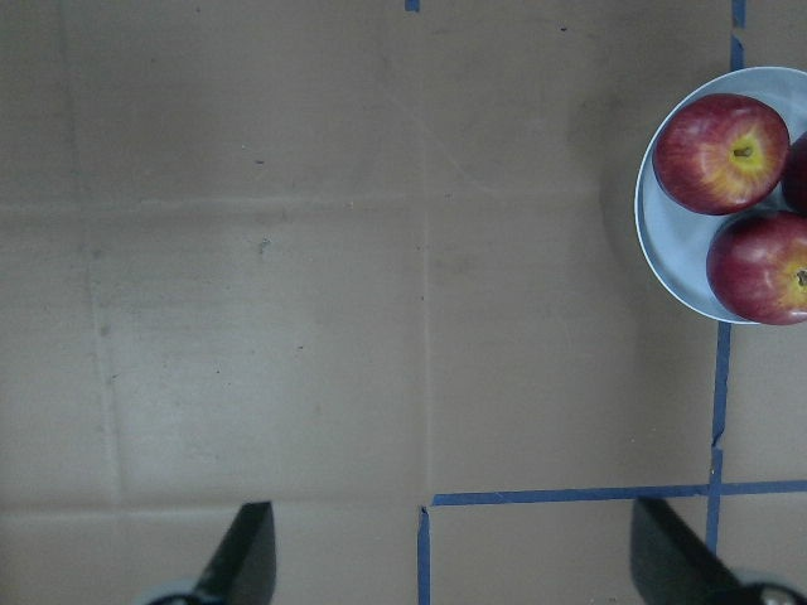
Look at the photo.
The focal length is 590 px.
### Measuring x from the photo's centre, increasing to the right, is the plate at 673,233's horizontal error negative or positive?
Positive.

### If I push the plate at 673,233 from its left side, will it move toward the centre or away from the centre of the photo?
Away from the centre.

